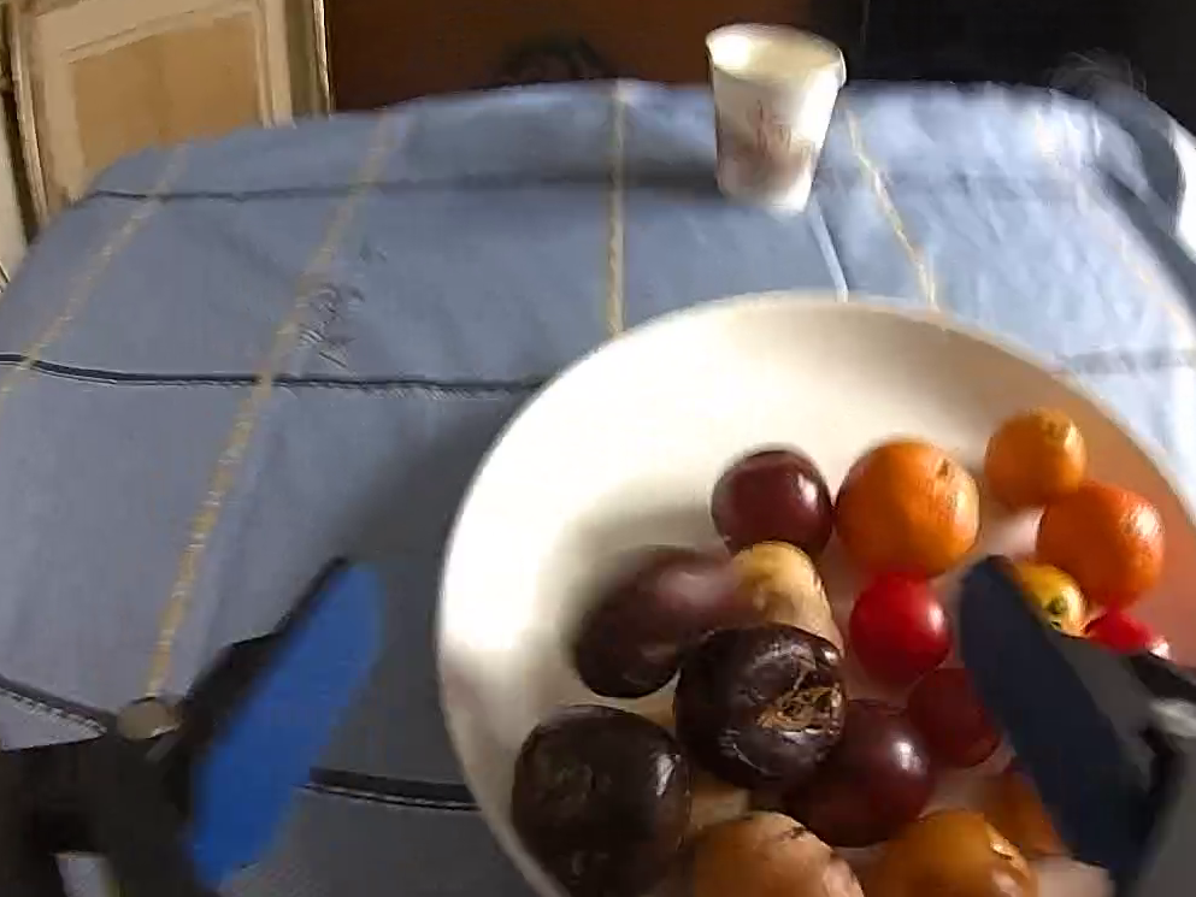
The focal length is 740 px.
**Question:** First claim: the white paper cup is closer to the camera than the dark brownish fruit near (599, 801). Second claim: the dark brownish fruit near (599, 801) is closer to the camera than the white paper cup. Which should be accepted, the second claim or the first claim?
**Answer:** the second claim

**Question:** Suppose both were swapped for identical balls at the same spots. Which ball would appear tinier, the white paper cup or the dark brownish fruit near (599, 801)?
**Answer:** the white paper cup

